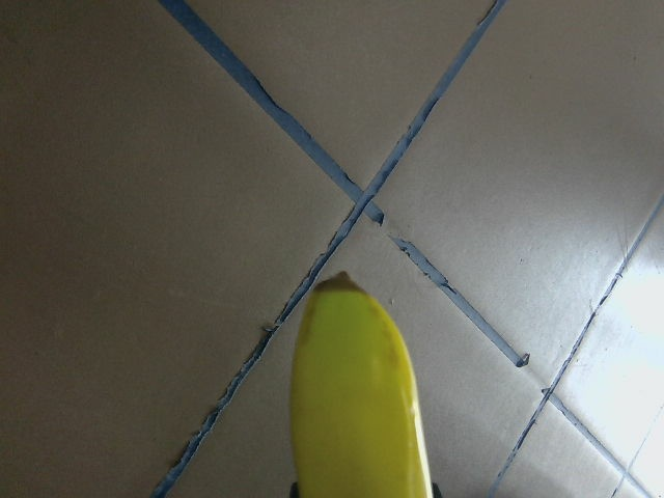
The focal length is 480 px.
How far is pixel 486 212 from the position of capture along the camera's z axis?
0.423 meters

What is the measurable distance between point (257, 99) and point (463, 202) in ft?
0.663

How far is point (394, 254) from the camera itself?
0.373 m

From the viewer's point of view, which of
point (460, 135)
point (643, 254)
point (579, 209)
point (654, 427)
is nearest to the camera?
point (460, 135)

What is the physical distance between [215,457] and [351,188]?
0.205 meters

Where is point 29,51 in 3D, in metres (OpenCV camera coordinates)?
(-0.134, -0.089, 0.213)

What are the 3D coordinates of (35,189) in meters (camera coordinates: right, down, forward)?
(-0.140, -0.030, 0.228)

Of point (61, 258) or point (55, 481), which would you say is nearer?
point (61, 258)

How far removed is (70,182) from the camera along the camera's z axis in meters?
0.235

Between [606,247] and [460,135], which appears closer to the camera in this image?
[460,135]

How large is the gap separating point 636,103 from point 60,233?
0.567m

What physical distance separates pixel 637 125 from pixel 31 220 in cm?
58.8

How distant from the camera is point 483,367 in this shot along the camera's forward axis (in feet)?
1.592

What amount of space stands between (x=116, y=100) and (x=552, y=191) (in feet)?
1.312

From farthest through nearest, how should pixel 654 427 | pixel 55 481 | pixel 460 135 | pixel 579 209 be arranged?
pixel 654 427 > pixel 579 209 > pixel 460 135 > pixel 55 481

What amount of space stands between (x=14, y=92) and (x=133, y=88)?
0.051 metres

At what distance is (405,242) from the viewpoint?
0.377 metres

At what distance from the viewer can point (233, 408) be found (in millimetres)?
325

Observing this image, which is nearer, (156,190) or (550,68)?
(156,190)

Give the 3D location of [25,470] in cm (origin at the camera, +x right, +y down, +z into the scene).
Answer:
(-16.5, 11.8, 25.8)

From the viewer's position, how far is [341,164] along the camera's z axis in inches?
12.73

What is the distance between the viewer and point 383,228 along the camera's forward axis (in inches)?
14.16

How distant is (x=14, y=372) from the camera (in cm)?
24.3
